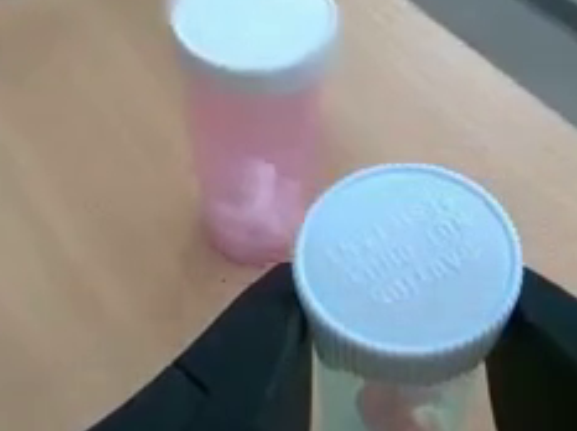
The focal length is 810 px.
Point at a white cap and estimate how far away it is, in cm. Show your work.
Position in the image: (407, 246)
Endpoints: (295, 273), (521, 273)
Size in pixels = 521 - 295 = 226 px
Real size ~ 2.5 cm
Depth = focal length * real size / size in pixels = 810 * 2.5 / 226 = 9.0 cm
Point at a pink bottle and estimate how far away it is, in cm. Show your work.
Position in the image: (253, 13)
Endpoints: (189, 110), (320, 110)
Size in pixels = 320 - 189 = 131 px
Real size ~ 2.2 cm
Depth = focal length * real size / size in pixels = 810 * 2.2 / 131 = 13.6 cm
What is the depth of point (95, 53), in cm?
20.3
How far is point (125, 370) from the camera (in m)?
0.15
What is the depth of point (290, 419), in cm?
8.1
